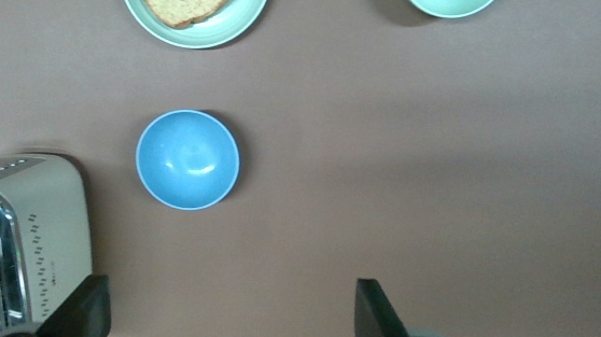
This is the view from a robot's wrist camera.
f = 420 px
1. Could a parallel gripper set to 20 centimetres close around the blue bowl @ <187, 155>?
yes
